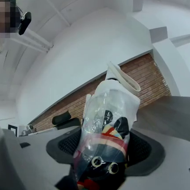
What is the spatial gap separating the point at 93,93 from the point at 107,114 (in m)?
1.06

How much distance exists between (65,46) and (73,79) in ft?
2.78

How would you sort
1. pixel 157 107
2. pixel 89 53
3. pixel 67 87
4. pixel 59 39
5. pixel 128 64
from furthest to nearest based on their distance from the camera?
pixel 59 39
pixel 67 87
pixel 89 53
pixel 128 64
pixel 157 107

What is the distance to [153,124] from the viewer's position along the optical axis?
338 mm

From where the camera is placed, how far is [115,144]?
0.06 meters

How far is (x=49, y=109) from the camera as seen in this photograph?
5.159ft

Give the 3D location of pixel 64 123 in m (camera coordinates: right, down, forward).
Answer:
(-0.534, 0.491, 1.075)

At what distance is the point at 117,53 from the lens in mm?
850

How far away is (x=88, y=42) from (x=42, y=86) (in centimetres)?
143.0

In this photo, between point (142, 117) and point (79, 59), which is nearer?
point (142, 117)

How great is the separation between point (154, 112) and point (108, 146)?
665 millimetres

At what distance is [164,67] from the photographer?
0.61m

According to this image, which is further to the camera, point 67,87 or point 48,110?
point 48,110

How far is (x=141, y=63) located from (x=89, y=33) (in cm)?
111.0

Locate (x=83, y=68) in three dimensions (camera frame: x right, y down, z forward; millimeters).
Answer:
(-193, -436, 1045)

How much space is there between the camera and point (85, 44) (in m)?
1.04

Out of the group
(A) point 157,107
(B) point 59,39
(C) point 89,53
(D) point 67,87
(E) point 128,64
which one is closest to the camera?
(A) point 157,107

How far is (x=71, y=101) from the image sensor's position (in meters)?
1.31

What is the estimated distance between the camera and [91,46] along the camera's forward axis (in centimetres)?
99.9

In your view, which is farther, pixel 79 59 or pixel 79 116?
pixel 79 116

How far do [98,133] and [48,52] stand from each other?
2199 mm

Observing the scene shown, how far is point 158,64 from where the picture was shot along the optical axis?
0.70 metres

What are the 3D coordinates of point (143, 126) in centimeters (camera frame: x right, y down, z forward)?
(35.6, 24.0, 39.2)
